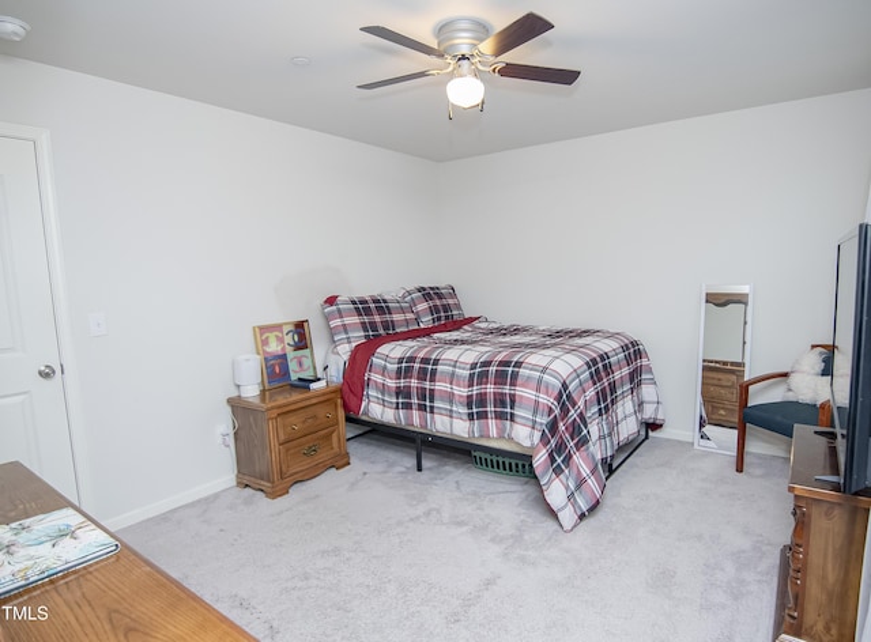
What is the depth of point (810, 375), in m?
3.12
